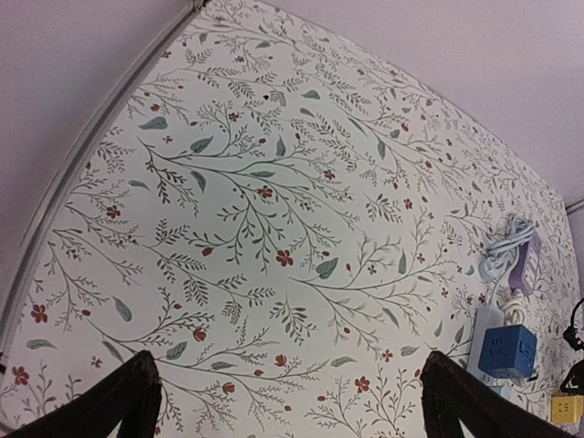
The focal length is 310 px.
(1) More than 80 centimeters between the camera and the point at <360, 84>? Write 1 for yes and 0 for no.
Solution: 0
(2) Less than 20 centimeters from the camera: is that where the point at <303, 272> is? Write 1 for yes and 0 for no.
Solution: 0
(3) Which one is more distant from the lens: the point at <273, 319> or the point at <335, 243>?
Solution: The point at <335, 243>.
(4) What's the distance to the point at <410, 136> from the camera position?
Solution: 48.3 centimeters.
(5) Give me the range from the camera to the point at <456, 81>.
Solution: 55.3 centimeters.
